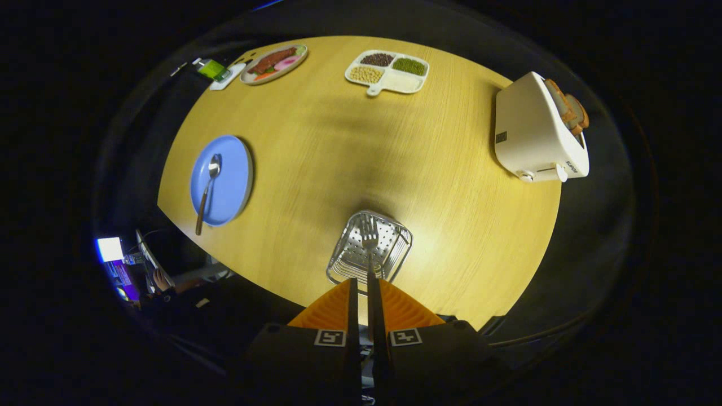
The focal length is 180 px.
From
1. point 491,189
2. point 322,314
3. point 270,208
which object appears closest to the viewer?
point 322,314

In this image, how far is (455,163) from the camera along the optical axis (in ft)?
0.880

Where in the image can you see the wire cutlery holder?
[395, 256]

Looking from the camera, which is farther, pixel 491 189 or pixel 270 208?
pixel 270 208

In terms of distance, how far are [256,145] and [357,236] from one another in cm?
28.7

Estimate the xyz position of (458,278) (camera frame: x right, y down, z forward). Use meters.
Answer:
(0.162, 0.138, 0.275)

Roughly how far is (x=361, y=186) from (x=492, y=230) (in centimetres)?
24.4

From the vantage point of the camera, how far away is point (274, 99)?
11.85 inches

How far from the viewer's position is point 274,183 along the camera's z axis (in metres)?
0.301

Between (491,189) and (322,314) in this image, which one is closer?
(322,314)

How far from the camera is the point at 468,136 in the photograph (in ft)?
0.866

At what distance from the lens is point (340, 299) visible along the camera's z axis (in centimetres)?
10.6

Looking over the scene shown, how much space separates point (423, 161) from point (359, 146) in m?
0.105

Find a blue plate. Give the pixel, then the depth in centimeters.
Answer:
(231, 186), 30.4 centimeters

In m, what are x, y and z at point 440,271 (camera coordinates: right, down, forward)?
(0.126, 0.117, 0.277)

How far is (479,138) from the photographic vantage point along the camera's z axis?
0.859 ft

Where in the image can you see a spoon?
(214, 168)

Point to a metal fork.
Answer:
(369,239)

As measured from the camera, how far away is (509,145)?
19.9cm

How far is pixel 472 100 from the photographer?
259 millimetres

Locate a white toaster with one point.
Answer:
(536, 136)

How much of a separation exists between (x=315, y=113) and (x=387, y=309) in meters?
0.355
